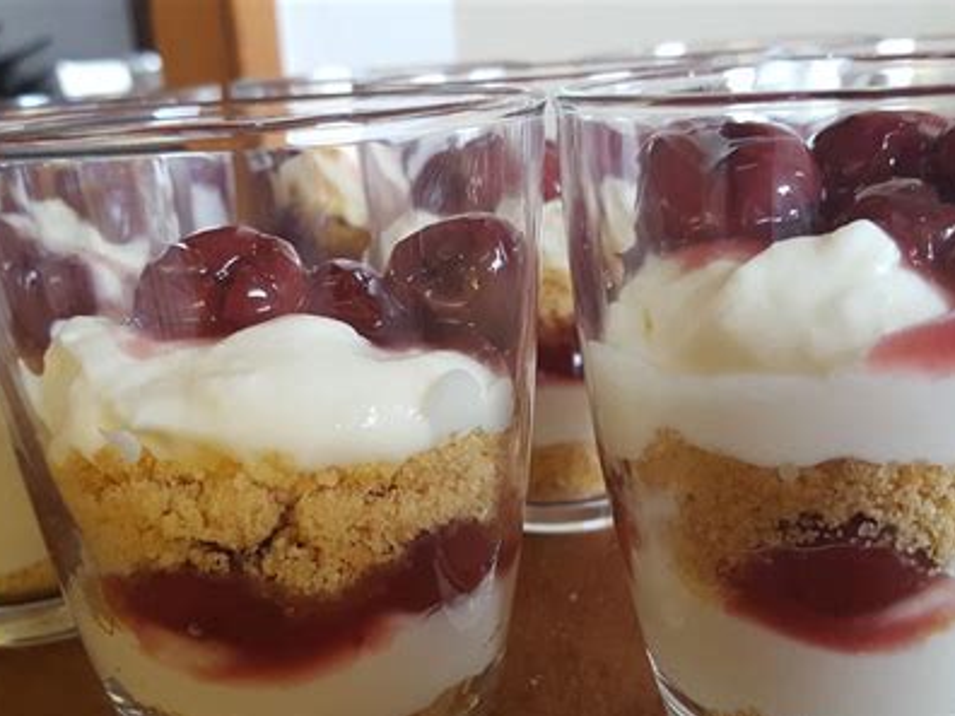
camera to the layered dessert seen at column 297, row 490 distance pls
A. 41 cm
B. 25 cm
C. 9 cm
D. 15 cm
B
Checking: how far is the white cream layer seen at column 261, row 394 from my camera right now?
A. 63 cm
B. 16 cm
C. 25 cm
D. 39 cm
C
Tell me which of the golden crumb layer seen at column 273, row 509 and the clear glass tumbler seen at column 555, row 295 sits nearer to the lens.
A. the golden crumb layer
B. the clear glass tumbler
A
At what distance from the camera does the red cherry sauce layer seen at column 300, row 620 appear?
A. 26 cm
B. 38 cm
A
